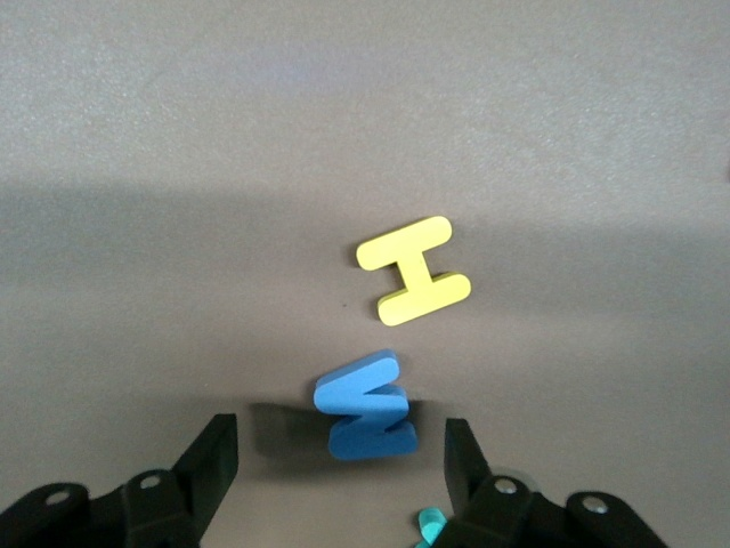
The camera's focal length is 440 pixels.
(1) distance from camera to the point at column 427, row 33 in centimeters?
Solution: about 13.5 cm
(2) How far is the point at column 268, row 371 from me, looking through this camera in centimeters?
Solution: about 15.6 cm
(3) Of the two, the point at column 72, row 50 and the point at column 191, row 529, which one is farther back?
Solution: the point at column 72, row 50
